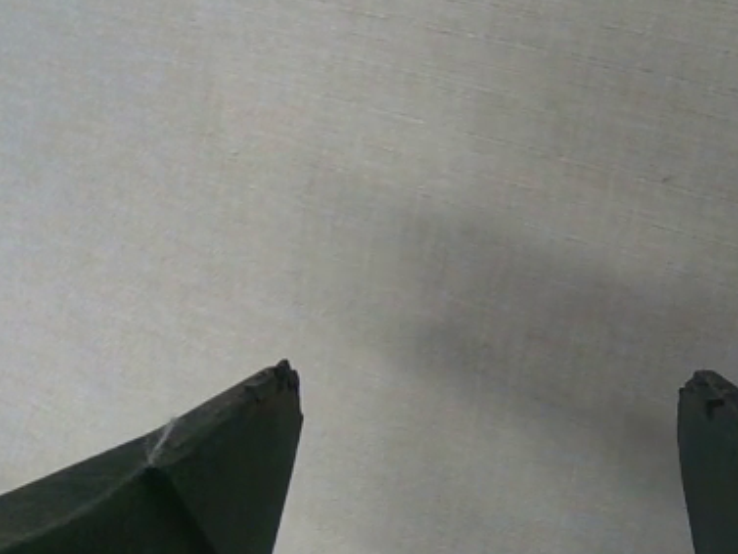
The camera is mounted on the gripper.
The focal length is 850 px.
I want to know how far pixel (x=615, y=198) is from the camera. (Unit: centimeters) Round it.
The depth is 16 cm.
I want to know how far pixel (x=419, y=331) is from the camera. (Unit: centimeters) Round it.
The depth is 19 cm.
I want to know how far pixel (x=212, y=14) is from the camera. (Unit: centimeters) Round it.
The depth is 21 cm.
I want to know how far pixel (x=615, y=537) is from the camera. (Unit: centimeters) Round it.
The depth is 17 cm.
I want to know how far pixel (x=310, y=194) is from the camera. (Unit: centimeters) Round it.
The depth is 20 cm.
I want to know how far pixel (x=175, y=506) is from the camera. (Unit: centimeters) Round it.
The depth is 10 cm.
